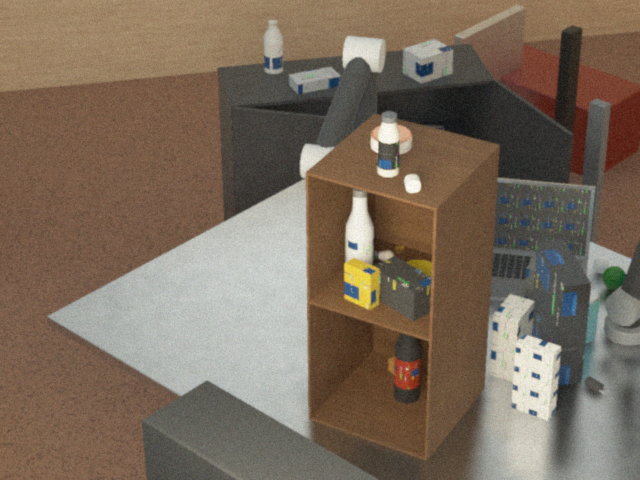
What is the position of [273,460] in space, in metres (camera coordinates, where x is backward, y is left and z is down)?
(-2.590, 0.076, 0.362)

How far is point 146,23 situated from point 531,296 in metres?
3.626

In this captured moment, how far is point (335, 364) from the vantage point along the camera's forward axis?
357.4 centimetres

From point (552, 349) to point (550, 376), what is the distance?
0.062m

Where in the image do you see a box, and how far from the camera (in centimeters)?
[561,306], 352.4 centimeters

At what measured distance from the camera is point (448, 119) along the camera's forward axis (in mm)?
5509

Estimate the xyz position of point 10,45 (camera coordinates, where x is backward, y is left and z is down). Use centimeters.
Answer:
(-692.0, 135.7, -85.3)

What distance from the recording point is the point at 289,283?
4.008 m

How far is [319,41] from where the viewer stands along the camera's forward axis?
7220 millimetres

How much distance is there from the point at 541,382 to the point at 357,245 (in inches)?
20.70

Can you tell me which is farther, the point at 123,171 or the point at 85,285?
the point at 123,171

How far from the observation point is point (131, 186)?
20.639ft

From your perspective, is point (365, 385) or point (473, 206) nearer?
point (473, 206)

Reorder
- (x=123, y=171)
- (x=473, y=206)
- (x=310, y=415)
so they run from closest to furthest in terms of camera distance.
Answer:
1. (x=473, y=206)
2. (x=310, y=415)
3. (x=123, y=171)

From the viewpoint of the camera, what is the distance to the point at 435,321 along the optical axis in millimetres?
3233

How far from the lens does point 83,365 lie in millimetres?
5264

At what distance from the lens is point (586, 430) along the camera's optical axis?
3.495 meters

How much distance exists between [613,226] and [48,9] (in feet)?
8.639
